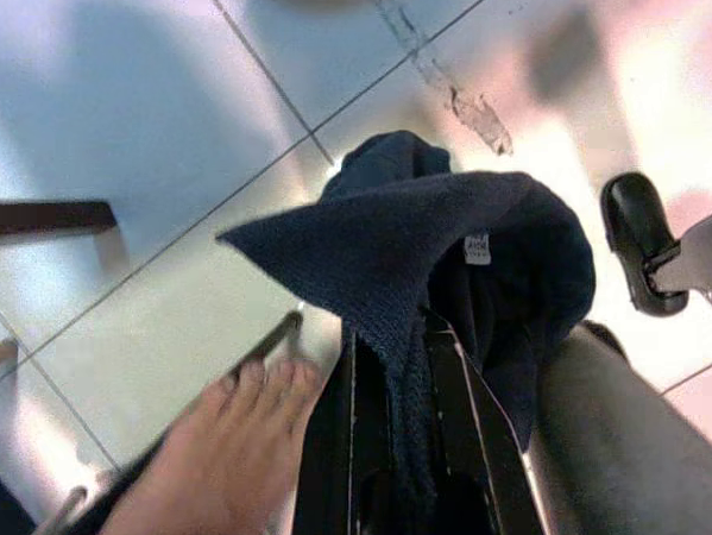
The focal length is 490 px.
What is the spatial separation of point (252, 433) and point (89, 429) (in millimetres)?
657

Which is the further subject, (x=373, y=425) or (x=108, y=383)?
(x=108, y=383)

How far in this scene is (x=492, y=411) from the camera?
0.07m

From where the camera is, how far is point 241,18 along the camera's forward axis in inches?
25.87

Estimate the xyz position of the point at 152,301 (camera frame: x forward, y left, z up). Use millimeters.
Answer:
(757, 316, -53)

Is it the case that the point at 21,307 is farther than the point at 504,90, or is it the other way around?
the point at 21,307

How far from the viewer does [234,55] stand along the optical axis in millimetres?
667

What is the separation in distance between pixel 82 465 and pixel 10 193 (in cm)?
46.2

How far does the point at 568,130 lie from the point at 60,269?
30.57 inches

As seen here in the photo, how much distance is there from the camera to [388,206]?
0.08m

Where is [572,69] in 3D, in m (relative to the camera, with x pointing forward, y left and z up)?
(0.610, -0.276, 0.253)

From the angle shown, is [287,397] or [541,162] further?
[541,162]

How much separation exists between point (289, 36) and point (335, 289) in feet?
2.18

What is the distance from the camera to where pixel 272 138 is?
681mm

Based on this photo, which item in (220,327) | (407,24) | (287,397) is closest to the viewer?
(287,397)

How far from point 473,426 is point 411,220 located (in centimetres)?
3.4

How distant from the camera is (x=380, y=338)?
0.07 m

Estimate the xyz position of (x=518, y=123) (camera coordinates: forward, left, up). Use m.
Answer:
(0.629, -0.213, 0.189)

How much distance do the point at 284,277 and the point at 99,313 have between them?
80.4 centimetres

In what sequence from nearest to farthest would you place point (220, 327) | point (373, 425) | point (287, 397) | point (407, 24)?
point (373, 425) < point (287, 397) < point (407, 24) < point (220, 327)

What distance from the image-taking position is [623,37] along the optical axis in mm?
600

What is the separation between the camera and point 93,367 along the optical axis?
31.15 inches

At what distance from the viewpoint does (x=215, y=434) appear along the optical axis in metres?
0.30
